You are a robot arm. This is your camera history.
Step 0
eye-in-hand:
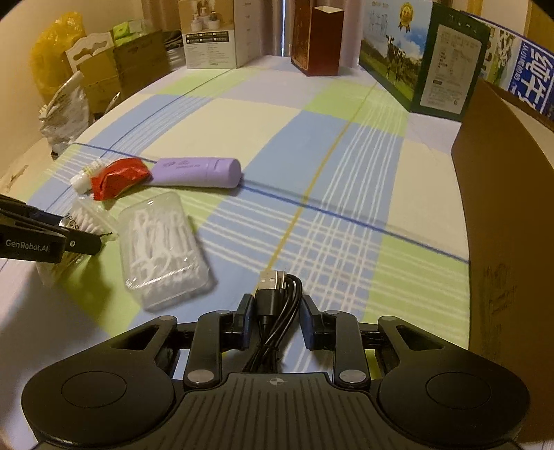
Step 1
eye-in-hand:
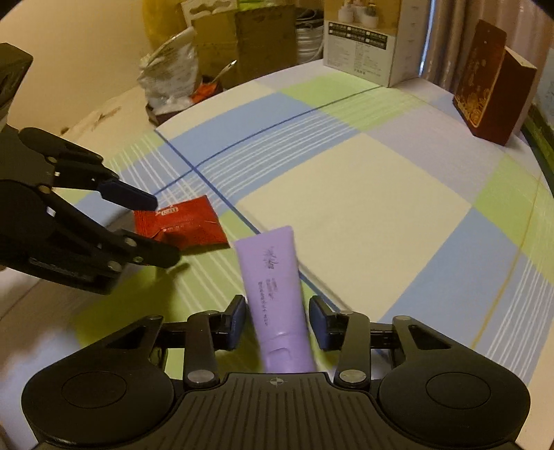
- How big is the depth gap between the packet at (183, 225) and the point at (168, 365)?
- ~4.1 centimetres
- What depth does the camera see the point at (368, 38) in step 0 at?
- ~41.0 centimetres
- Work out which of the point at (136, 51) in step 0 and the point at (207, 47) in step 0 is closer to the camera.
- The point at (207, 47) in step 0
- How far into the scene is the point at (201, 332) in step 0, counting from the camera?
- ~8.0 centimetres
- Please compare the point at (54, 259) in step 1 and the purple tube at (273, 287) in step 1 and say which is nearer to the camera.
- The point at (54, 259) in step 1
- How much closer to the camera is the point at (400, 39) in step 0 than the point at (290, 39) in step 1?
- 59.9 centimetres
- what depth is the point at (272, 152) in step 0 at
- ~27.0 centimetres
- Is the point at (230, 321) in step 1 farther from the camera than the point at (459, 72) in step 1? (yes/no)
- No
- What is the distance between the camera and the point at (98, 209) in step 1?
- ~22.4 centimetres
